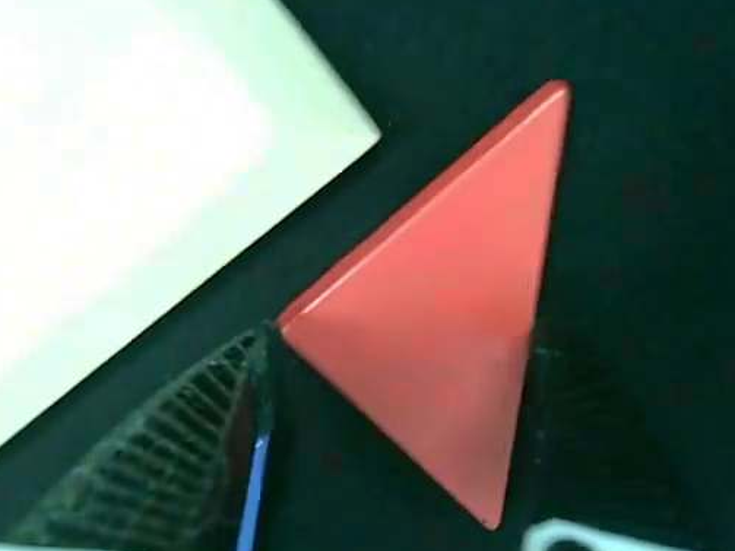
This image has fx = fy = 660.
Q1. Between the red triangle at (444, 288) and the wooden tray at (313, 127), what's the distance (centimetres)? Format: JSON
A1. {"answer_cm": 4.0}

Q2. Please estimate how far pixel (238, 237) lies from pixel (721, 119). [centimetres] Format: JSON
A2. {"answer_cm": 9.6}

Q3. What's the length of the vector from pixel (145, 101) to pixel (617, 287) (centimetres)? Format: JSON
A3. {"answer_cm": 10.1}

Q4. Checking: how far is pixel (555, 91) from pixel (228, 227) (centimetres)? Format: JSON
A4. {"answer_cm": 6.6}

